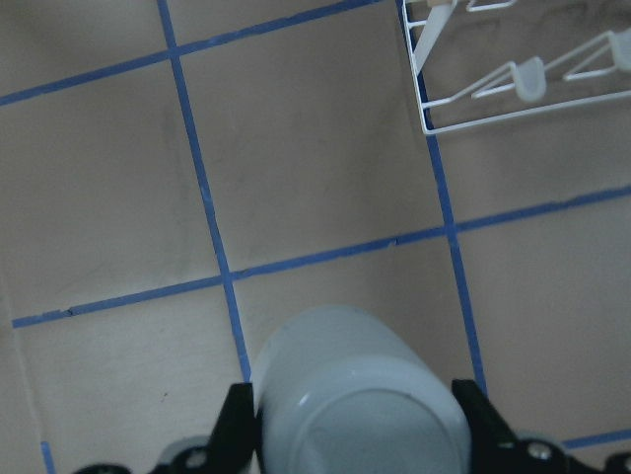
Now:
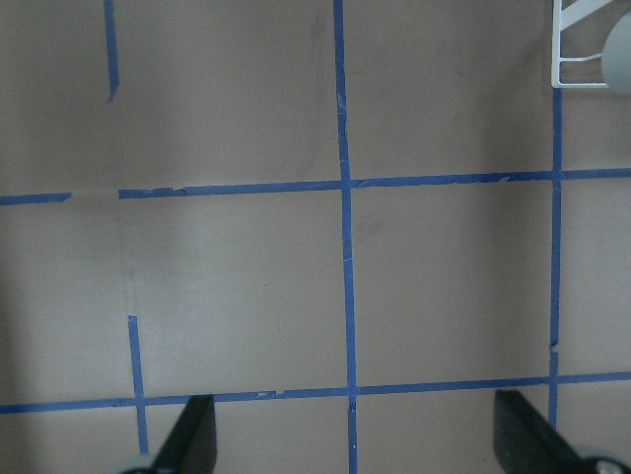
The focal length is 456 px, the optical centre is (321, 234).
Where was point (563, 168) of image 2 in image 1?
[456, 220]
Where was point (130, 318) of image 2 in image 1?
[42, 444]
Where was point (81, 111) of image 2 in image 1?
out of view
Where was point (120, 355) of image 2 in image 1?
out of view
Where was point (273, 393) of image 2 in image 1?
out of view
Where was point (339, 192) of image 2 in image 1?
[221, 287]
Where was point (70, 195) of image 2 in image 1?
out of view
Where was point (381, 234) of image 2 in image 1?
[272, 323]
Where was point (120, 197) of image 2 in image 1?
[14, 326]
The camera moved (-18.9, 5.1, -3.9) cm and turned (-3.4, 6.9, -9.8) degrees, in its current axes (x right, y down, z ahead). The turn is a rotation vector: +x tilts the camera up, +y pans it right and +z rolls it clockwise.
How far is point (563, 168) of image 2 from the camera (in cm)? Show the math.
In image 1: (456, 220)
Lens distortion: small
Corrected for the turn = (456, 220) rotated by (3.4, -6.9, 9.8) degrees = (401, 212)
Shift in x = 401 - 563 = -162 px
Pixels from centre = 401 - 321 = 80 px
Depth = (focal length * move right - pixels from centre * move ahead) / shift = (456 * (-18.9) - 80 * (-3.9)) / (-162) = (-8618.4 - (-312)) / (-162) = -8306.4 / (-162) = 51.3 cm
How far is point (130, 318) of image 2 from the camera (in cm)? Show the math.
In image 1: (42, 444)
Lens distortion: small
Corrected for the turn = (42, 444) rotated by (3.4, -6.9, 9.8) degrees = (-65, 371)
Shift in x = -65 - 130 = -195 px
Pixels from centre = -65 - 321 = -386 px
Depth = (focal length * move right - pixels from centre * move ahead) / shift = (456 * (-18.9) - (-386) * (-3.9)) / (-195) = (-8618.4 - 1505.4) / (-195) = -10123.8 / (-195) = 51.9 cm
